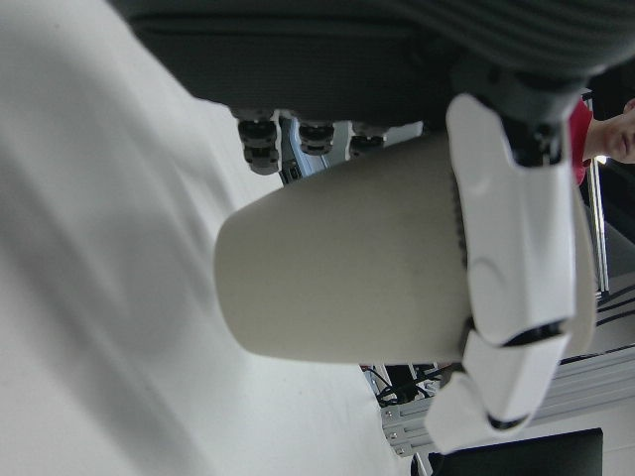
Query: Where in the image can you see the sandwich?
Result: Not in this picture
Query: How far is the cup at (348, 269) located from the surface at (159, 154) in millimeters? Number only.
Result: 150
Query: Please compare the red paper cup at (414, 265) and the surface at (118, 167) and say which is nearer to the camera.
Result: Red paper cup not found
